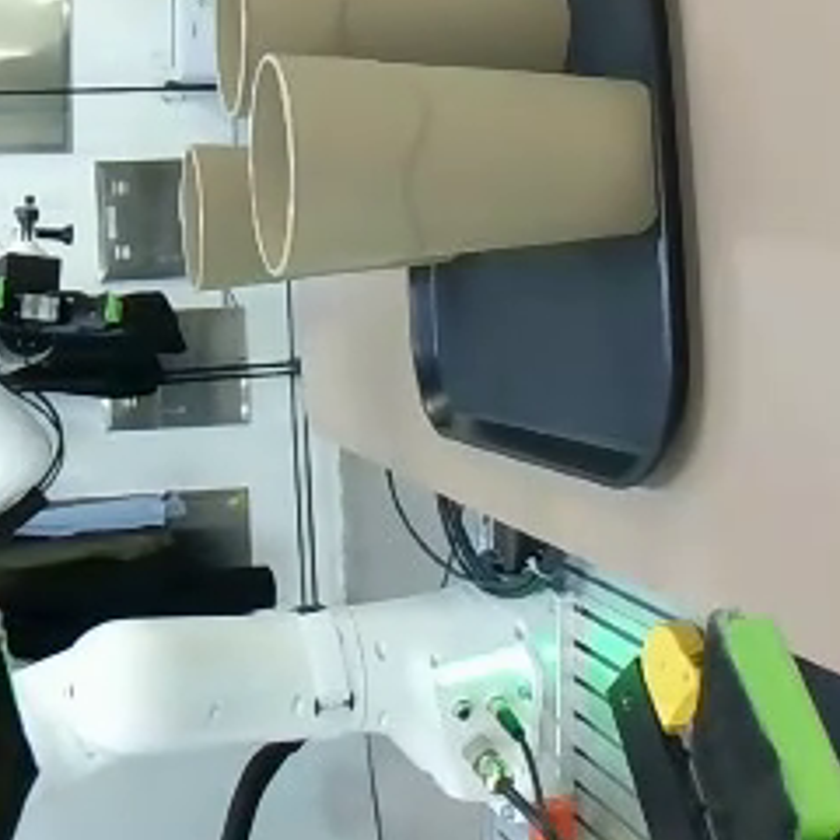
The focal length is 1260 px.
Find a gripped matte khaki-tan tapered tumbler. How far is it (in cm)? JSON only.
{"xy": [383, 166], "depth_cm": 45.7}
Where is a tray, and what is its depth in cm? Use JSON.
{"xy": [554, 351], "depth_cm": 61.9}
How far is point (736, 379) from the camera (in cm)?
46.0
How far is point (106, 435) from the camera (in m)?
4.219
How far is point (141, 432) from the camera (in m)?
4.250
